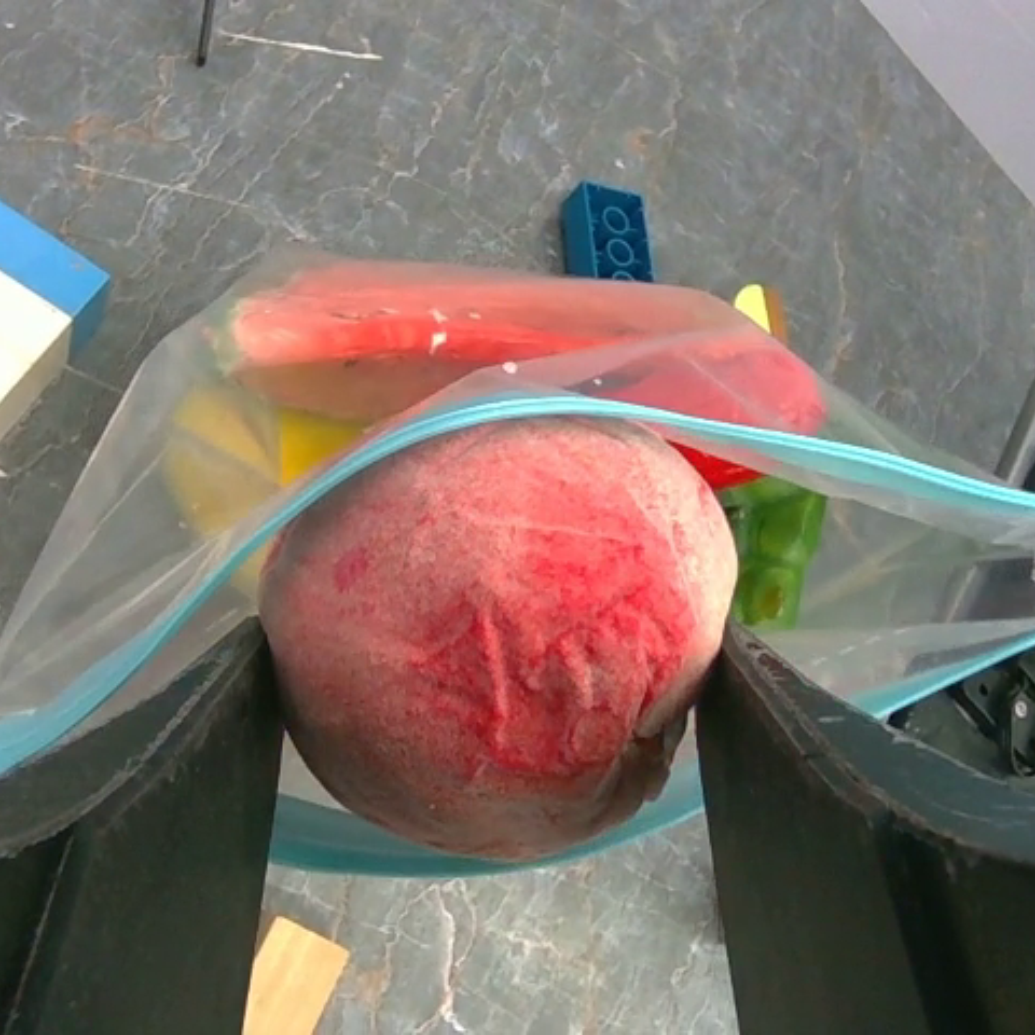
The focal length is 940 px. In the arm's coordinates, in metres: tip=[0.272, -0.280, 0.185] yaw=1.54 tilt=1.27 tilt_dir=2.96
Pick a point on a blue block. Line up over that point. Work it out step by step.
Blue block: pixel (600, 214)
Going straight down, the gripper lands at: (492, 636)
Offset right in the picture ≈ 0.123 m
Offset up in the picture ≈ 0.233 m
Picture right, in the arm's axes = (cos(yaw), sin(yaw)) = (cos(1.54), sin(1.54)) = (0.031, 1.000)
Picture up, in the arm's axes = (-sin(yaw), cos(yaw)) = (-1.000, 0.031)
Move = offset right × picture right + offset up × picture up = 0.123 × (0.031, 1.000) + 0.233 × (-1.000, 0.031) = (-0.229, 0.130) m
Goal = tip + move = (0.272, -0.280) + (-0.229, 0.130) = (0.043, -0.150) m
Distance to move = √((-0.229)² + 0.130²) = 0.263 m
Lined up before moving (within 0.02 m)? 0.263 ≥ 0.02, so no
